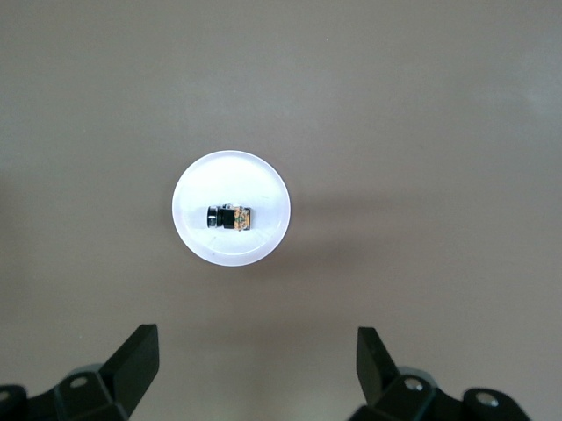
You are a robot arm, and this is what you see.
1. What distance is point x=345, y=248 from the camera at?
57.1 cm.
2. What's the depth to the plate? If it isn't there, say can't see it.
55.8 cm.
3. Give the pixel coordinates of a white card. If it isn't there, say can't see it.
can't see it
